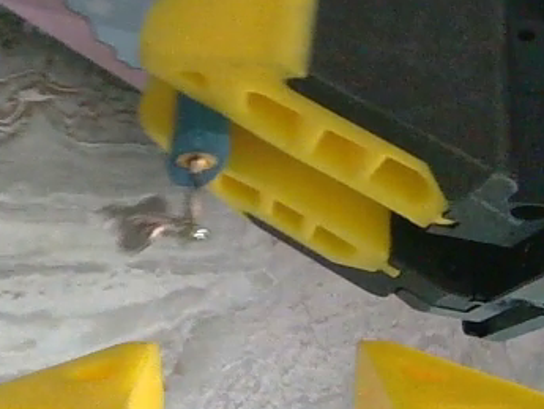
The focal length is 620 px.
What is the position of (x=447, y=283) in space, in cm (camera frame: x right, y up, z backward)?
(3.5, -1.5, -12.7)

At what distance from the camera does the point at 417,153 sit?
0.310ft

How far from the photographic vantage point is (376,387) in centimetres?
8.6

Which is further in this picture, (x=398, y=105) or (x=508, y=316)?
(x=508, y=316)

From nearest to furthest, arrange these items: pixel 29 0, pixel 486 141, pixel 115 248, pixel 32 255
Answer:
pixel 486 141
pixel 29 0
pixel 32 255
pixel 115 248

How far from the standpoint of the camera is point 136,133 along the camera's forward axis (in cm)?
19.4

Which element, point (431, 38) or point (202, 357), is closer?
point (431, 38)

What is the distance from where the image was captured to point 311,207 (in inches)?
4.94

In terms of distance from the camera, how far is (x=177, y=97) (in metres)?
0.12

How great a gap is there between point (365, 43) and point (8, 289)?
0.11 m

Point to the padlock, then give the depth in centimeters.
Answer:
[197, 141], 11.5 centimeters

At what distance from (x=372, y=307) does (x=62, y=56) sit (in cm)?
18.2

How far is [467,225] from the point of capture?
0.345ft

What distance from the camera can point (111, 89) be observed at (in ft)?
0.62

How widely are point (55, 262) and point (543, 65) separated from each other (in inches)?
4.93

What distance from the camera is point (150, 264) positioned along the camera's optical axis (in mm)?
190

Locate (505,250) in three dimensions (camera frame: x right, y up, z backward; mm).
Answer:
(44, -8, -120)
